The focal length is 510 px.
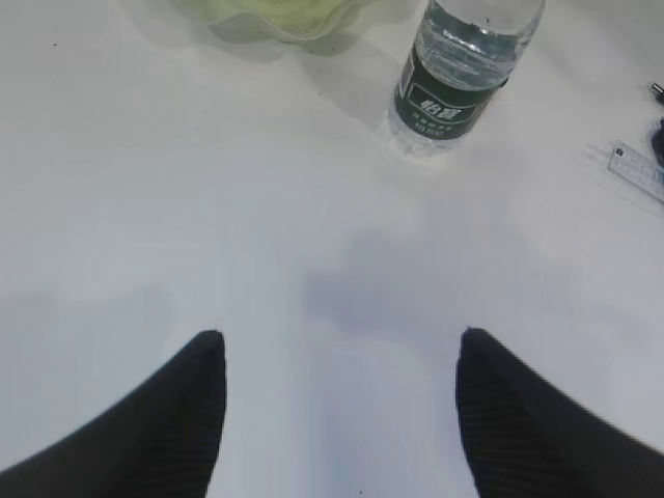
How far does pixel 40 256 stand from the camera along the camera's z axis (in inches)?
11.95

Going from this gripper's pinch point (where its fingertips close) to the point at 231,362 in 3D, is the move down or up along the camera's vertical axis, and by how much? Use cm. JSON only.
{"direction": "down", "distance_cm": 4.3}

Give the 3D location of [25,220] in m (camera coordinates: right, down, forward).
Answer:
(-0.185, -0.007, 0.310)

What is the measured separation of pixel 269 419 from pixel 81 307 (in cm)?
12.6

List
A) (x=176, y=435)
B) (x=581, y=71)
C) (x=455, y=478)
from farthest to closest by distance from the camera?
1. (x=581, y=71)
2. (x=455, y=478)
3. (x=176, y=435)

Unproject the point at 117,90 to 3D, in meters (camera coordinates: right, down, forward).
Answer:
(-0.145, -0.096, 0.348)

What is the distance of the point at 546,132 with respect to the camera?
380mm

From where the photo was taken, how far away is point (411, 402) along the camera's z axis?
301 millimetres

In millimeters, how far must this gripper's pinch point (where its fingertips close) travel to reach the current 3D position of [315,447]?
187

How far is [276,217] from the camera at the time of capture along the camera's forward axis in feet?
1.084

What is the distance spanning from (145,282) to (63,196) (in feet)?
0.251

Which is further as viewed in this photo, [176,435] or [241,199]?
[241,199]

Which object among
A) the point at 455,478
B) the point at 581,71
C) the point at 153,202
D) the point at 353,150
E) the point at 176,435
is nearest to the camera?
the point at 176,435

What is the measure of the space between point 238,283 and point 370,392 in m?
0.102

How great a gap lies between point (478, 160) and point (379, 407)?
18.4 cm

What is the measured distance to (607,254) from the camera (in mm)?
350

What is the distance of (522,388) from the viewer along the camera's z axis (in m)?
0.090

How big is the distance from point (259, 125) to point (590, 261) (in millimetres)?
244

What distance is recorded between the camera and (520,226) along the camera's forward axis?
0.350m

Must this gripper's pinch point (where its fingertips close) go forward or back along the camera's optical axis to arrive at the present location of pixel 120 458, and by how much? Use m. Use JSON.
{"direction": "back", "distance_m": 0.050}

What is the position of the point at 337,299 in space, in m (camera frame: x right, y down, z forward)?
(0.003, 0.041, 0.316)

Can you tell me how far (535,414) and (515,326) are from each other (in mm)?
258

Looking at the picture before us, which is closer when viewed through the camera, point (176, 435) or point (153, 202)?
point (176, 435)

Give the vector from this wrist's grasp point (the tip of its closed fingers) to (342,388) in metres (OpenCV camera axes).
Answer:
(0.004, 0.059, 0.178)

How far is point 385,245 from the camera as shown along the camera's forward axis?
1.093 feet

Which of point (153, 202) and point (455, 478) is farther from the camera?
point (153, 202)

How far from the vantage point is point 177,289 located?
1.006 ft
